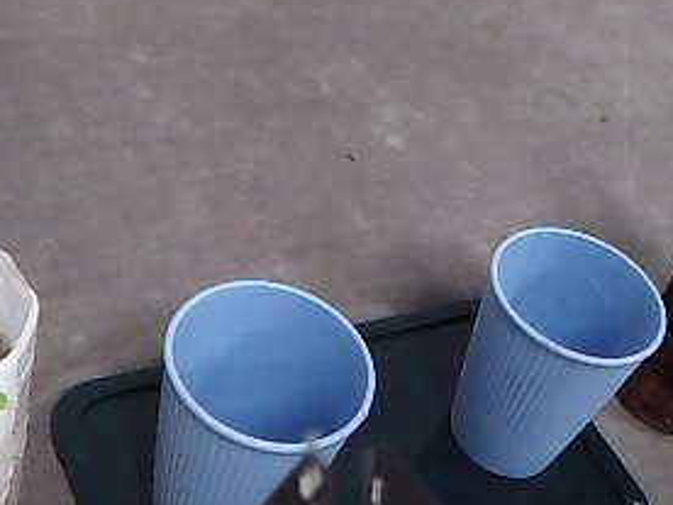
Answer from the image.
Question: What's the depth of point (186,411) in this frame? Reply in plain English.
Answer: 0.407 m, roughly.

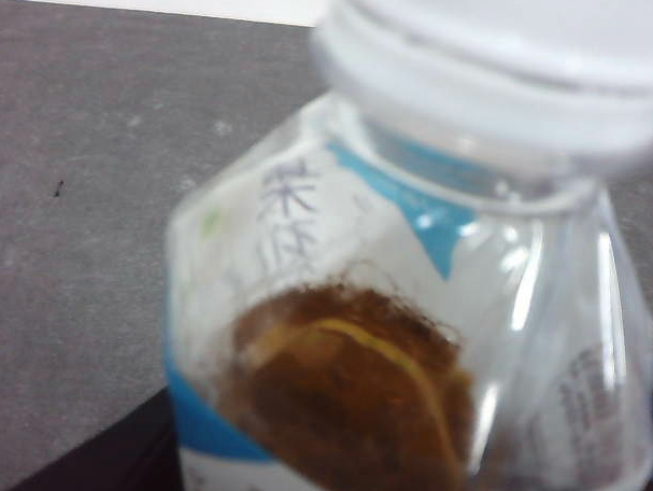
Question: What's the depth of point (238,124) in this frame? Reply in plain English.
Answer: 0.392 m, roughly.

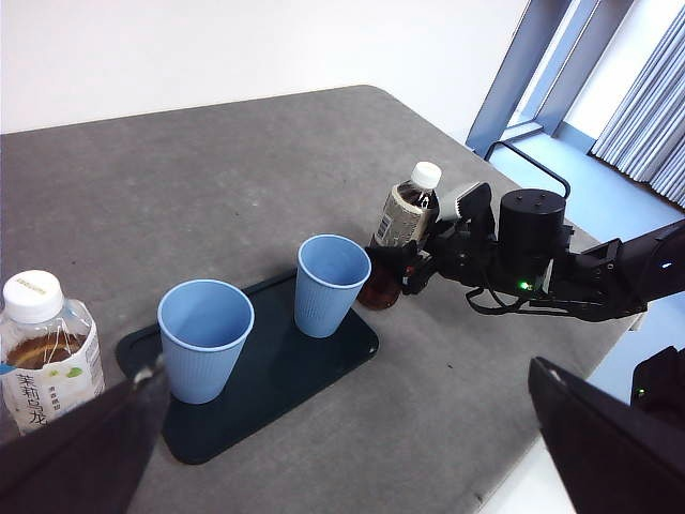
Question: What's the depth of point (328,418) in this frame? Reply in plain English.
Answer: 0.527 m, roughly.

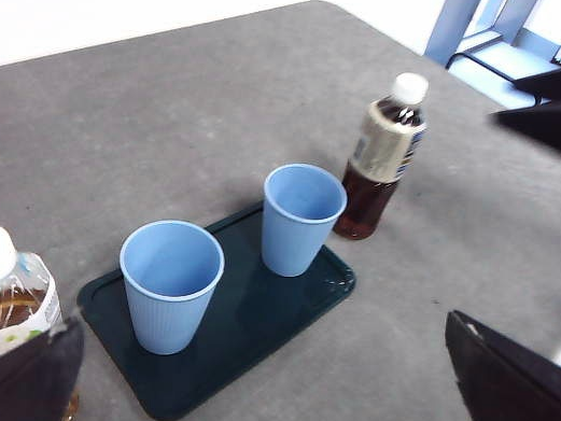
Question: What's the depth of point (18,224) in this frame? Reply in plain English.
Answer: 0.529 m, roughly.

